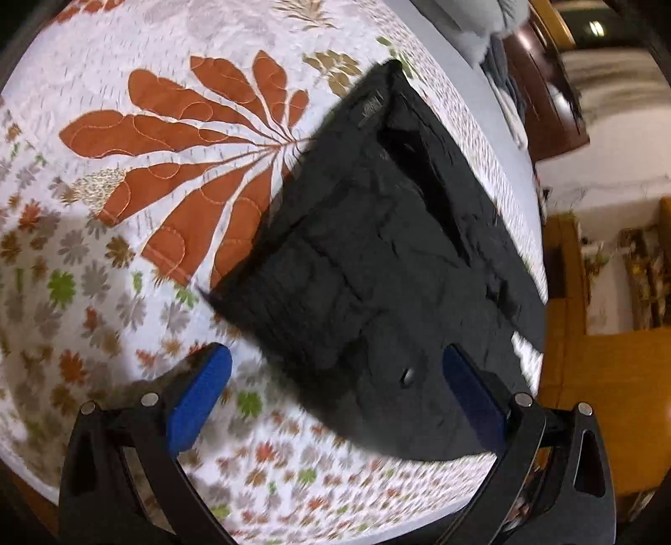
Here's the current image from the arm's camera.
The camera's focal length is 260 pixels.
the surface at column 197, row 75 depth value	93 mm.
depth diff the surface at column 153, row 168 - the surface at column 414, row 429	-83 mm.
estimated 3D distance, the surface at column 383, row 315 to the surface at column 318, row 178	84 mm.
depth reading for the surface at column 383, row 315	145 mm.
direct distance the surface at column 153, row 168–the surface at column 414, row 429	229 mm.
